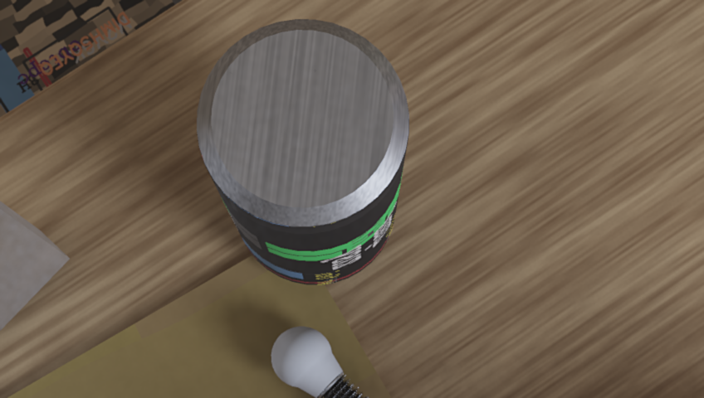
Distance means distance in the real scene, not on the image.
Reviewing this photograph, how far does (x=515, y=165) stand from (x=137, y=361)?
142mm

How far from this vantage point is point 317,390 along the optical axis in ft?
1.576

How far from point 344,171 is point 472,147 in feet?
0.484

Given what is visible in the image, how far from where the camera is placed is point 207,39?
51.8 centimetres

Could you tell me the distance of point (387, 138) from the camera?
372mm

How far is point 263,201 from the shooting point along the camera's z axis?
1.215 ft

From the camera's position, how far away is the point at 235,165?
0.371m

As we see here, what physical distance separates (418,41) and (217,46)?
69 mm

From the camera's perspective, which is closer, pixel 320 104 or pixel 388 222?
pixel 320 104

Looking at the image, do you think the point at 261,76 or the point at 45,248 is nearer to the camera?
the point at 261,76

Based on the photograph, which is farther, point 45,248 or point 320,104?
point 45,248

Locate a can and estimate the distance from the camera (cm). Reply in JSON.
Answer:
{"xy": [306, 147], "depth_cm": 37.2}

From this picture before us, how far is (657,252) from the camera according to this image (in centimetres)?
50.6

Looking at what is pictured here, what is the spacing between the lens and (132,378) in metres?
0.496

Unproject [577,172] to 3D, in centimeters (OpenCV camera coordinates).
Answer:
(7.6, -0.9, 51.0)

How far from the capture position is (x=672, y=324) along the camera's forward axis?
501 mm

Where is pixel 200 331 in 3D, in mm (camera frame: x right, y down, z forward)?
(-50, 44, 498)
